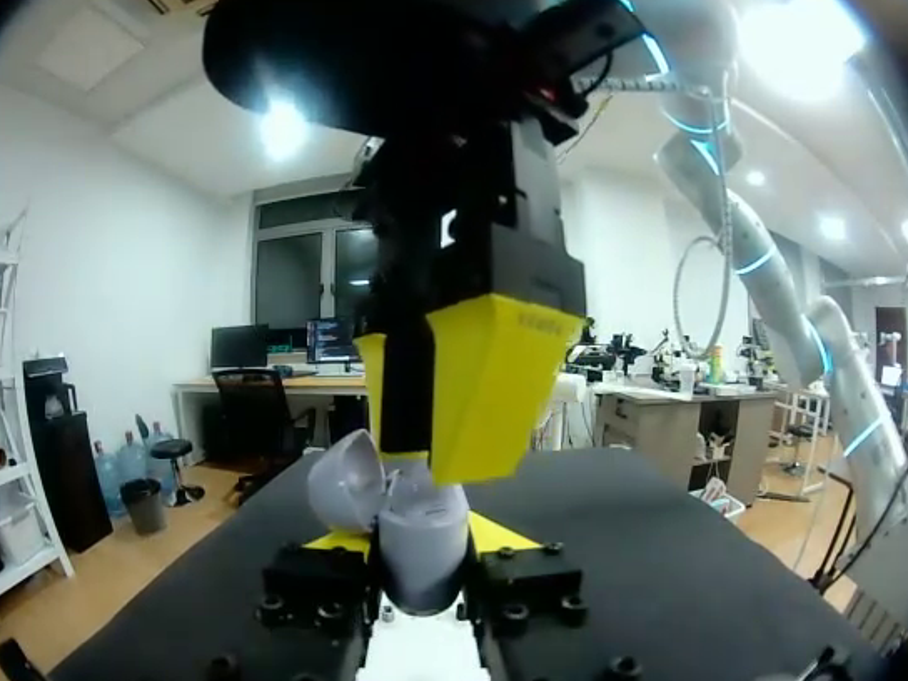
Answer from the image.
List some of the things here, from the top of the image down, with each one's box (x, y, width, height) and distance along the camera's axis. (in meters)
1. computer monitor: [307, 319, 54, 45], 2.522 m
2. computer monitor: [210, 325, 57, 46], 2.567 m
3. computer monitor: [267, 325, 40, 29], 3.114 m
4. black office chair: [214, 369, 101, 135], 1.812 m
5. grey desk: [596, 387, 182, 119], 1.254 m
6. black stool: [150, 439, 55, 67], 1.744 m
7. black trash can: [120, 479, 47, 55], 1.353 m

